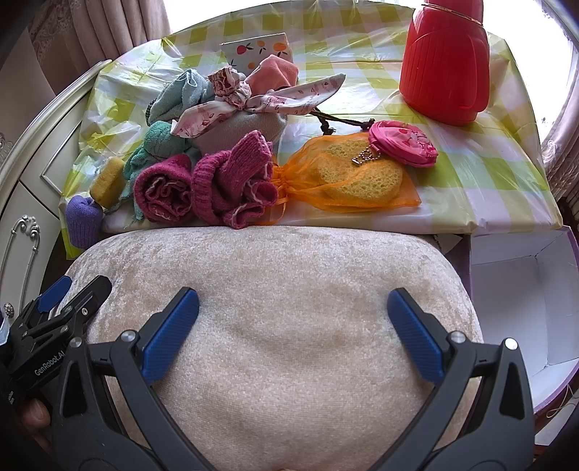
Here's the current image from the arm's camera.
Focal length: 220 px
- farthest of the surface at (x=190, y=117) and the surface at (x=432, y=294): surface at (x=190, y=117)
- the surface at (x=201, y=253) observed depth (inches): 4.9
- range to the surface at (x=422, y=165) (inches): 6.8
- depth reading for the surface at (x=378, y=341) (inches): 3.4
- the surface at (x=172, y=367) depth value (inches): 2.9
